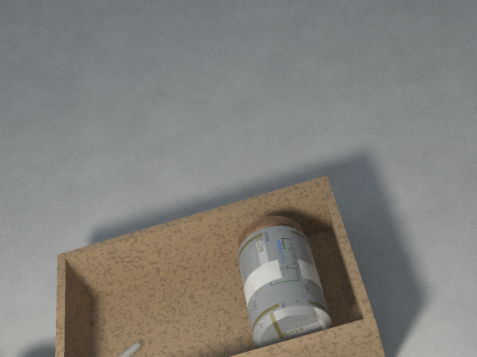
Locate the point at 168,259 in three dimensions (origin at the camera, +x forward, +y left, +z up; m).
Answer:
(0.937, 0.077, -0.088)

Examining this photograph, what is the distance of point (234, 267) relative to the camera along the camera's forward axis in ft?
3.083

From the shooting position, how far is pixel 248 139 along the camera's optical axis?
3.583ft

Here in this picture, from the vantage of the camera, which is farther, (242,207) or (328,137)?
(328,137)

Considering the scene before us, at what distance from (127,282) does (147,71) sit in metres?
0.412

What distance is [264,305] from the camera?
2.623 feet

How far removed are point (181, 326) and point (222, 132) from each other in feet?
1.008

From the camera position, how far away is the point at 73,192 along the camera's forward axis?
1108 millimetres

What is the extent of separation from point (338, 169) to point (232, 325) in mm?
241

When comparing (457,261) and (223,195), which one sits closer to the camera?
(457,261)

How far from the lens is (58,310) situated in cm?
86.2

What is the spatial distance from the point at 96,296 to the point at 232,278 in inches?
6.20

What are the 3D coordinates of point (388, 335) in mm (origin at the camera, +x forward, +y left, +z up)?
(829, -145, -152)

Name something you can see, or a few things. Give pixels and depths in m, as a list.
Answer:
- jar (280, 282): 0.809 m

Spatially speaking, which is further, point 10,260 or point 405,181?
point 10,260

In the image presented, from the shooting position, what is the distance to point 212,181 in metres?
1.054

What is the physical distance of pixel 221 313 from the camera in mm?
899

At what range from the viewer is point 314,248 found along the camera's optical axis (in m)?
0.929
